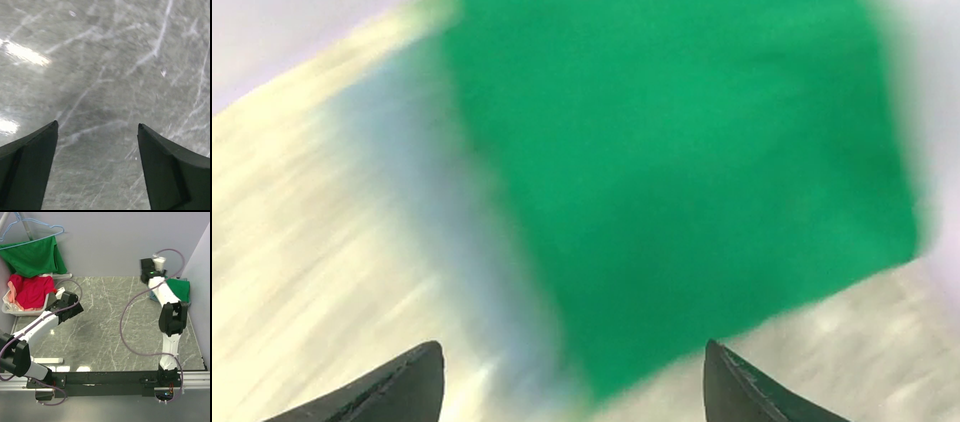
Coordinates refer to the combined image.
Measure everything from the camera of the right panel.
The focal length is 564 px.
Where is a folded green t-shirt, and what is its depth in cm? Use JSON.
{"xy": [694, 148], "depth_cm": 30.8}
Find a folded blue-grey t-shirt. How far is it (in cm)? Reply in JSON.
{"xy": [401, 162], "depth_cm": 30.3}
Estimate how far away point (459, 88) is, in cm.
29.2
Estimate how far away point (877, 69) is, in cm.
31.5
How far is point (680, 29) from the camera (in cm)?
31.4
